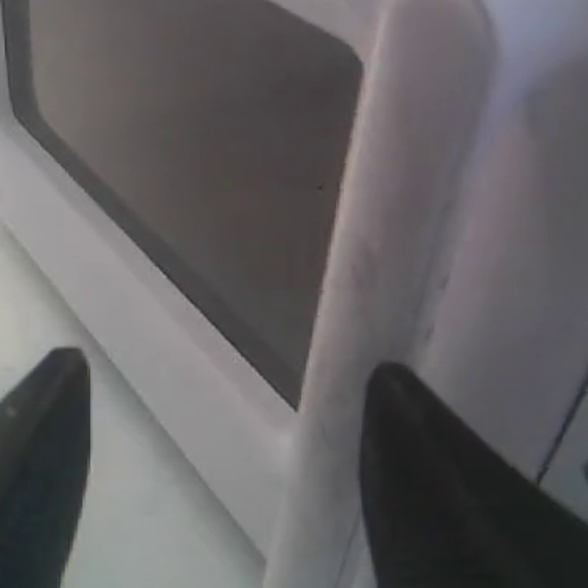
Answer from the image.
how far is the handle near [376, 305] in front of gripper along the direction its pointing
(in cm) A rough figure will do. Just the number. -> 1
